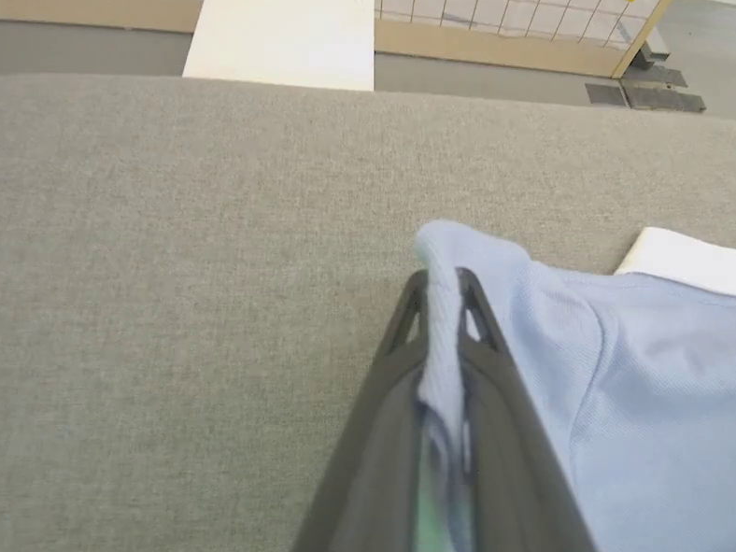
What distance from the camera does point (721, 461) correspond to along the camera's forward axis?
0.164 m

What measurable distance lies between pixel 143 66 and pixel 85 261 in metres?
0.657

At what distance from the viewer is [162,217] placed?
21.6 cm

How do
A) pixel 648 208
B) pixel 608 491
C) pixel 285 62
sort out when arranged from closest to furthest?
pixel 608 491, pixel 648 208, pixel 285 62

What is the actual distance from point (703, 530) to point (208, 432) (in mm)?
186

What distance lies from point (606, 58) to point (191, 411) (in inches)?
34.41

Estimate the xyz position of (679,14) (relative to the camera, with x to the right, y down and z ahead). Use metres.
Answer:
(0.673, -0.569, 0.862)

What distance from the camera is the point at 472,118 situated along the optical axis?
0.261 m

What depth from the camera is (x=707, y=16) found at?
2.807 ft

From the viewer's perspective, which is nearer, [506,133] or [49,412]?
[49,412]

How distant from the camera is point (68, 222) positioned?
214mm

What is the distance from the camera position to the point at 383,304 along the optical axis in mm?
199

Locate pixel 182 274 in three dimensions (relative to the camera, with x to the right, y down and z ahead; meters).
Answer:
(-0.078, -0.002, 0.204)

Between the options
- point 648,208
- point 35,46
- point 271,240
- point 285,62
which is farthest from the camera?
point 35,46

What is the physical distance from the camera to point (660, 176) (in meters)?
0.245

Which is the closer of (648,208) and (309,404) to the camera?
(309,404)

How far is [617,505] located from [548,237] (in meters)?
0.120

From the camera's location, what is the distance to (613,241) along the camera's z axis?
220mm

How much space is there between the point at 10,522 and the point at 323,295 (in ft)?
0.428

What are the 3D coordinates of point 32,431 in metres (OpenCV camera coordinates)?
(-0.120, 0.055, 0.178)

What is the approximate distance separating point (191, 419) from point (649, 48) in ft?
3.014

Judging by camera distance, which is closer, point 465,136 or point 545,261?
point 545,261

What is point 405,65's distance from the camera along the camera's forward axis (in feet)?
2.568
